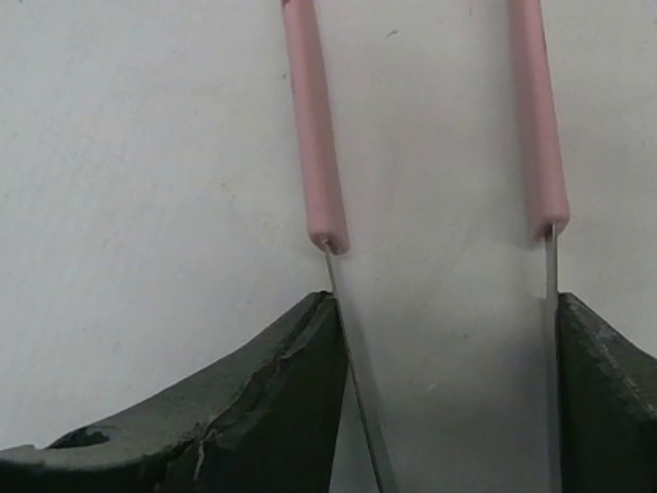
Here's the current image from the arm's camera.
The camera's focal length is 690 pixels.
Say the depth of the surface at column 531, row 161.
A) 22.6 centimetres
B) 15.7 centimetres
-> B) 15.7 centimetres
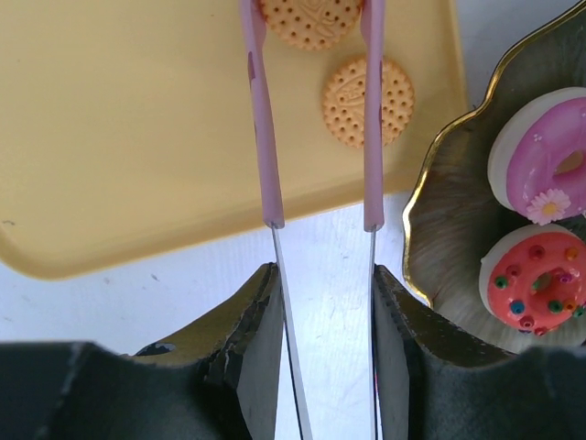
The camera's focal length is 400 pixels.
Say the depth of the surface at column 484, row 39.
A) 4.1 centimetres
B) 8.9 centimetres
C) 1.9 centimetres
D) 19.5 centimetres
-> D) 19.5 centimetres
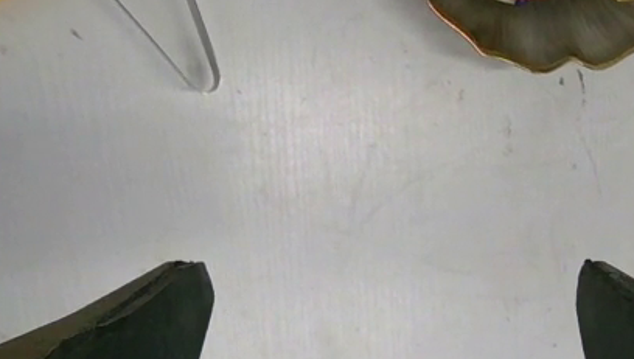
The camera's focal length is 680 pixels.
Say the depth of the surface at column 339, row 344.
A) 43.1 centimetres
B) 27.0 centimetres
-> A) 43.1 centimetres
